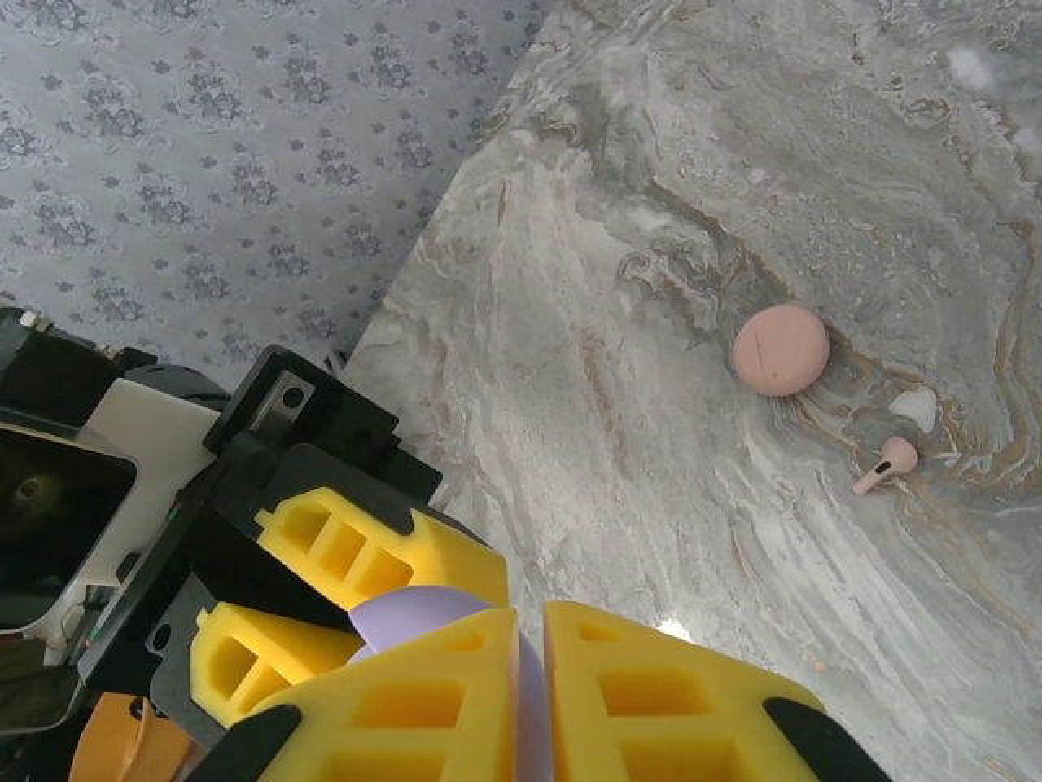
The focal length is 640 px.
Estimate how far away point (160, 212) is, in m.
0.621
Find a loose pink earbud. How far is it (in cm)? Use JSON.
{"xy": [889, 463], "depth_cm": 28.2}
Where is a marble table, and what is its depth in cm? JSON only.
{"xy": [652, 326], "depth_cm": 42.3}
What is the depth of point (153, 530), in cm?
16.9
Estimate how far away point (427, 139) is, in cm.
70.7
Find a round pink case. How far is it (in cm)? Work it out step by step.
Location: (780, 349)
Endpoints: (746, 385), (815, 316)
Apparent size = sqrt((815 - 746)^2 + (385 - 316)^2) = 98 px
Physical size ≈ 4.9 cm
Distance = focal length * physical size / apparent size = 640 * 4.9 / 98 = 32.0 cm
